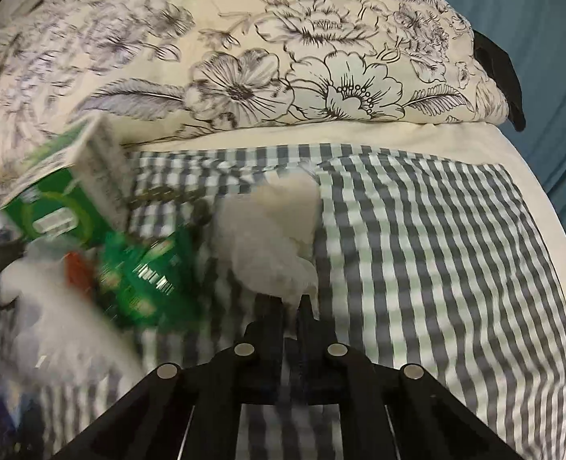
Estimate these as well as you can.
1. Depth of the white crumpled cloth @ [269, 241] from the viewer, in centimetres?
12.8 centimetres.
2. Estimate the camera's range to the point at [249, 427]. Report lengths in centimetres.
10.1 centimetres.
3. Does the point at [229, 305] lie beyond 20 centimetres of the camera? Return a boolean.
False
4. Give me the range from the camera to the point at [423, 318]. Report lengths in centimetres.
13.3 centimetres.
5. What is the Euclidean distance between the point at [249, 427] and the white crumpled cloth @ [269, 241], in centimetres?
10.3 centimetres.
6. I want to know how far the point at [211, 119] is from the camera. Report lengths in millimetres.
212 millimetres.
